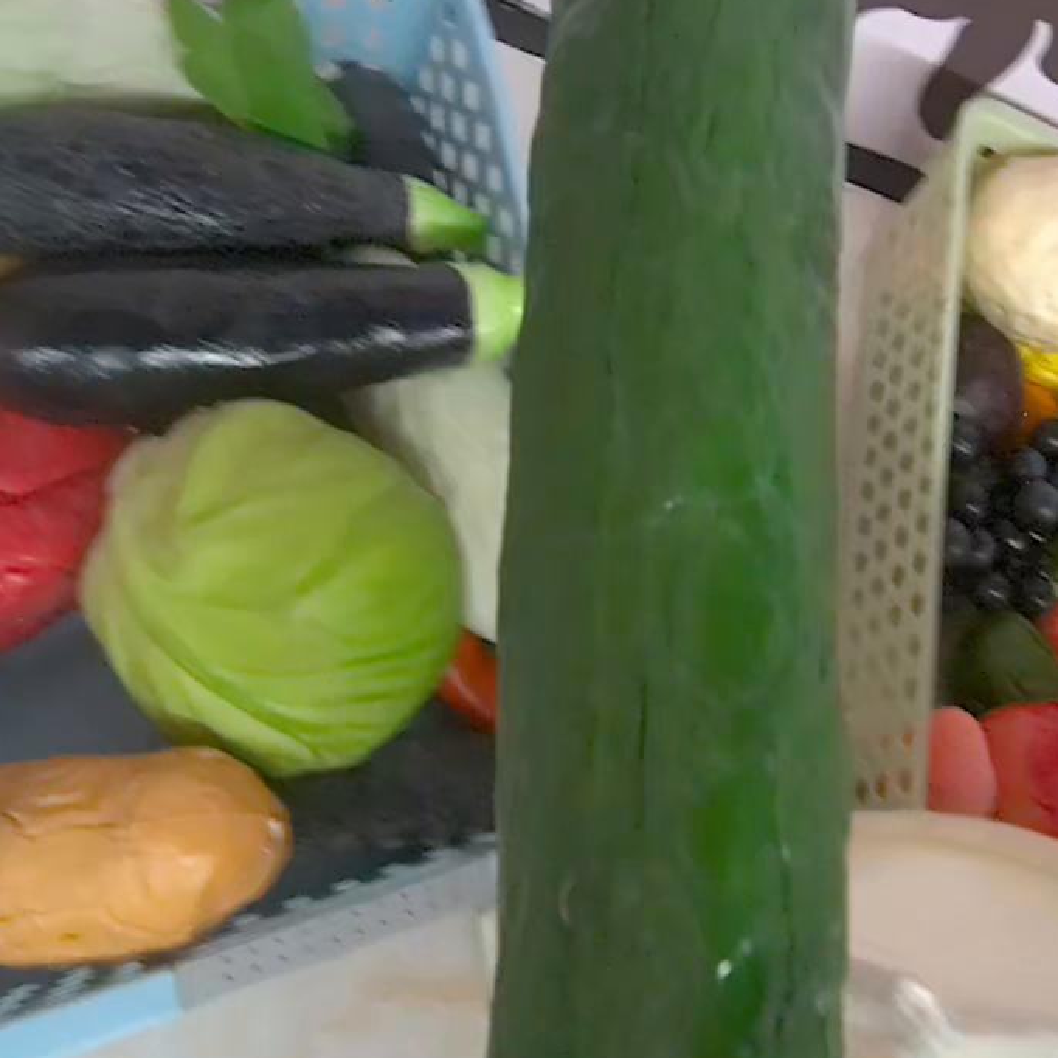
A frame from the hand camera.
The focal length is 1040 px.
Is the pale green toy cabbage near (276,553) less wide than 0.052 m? no
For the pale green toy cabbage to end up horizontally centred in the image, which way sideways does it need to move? right
